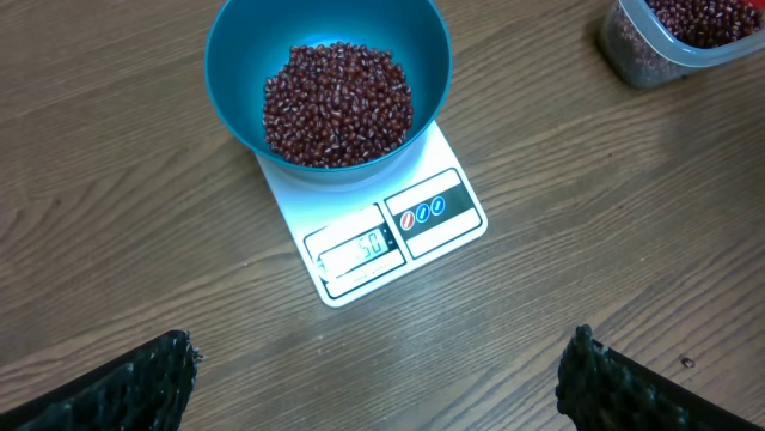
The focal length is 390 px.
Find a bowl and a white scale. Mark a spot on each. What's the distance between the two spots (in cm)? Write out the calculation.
Bowl: at (399, 25), depth ≈ 30.9 cm
White scale: at (375, 226), depth ≈ 31.8 cm
Offset across the image ≈ 16.2 cm
Depth offset = 31.8 - 30.9 = 0.9 cm
Straight-line distance = √(offset across the image² + depth offset²) = √(16.2² + 0.9²) = 16.2 cm
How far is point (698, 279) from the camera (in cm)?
33.7
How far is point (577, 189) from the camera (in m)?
0.35
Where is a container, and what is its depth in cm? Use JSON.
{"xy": [652, 59], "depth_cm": 32.9}
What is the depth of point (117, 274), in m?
0.32
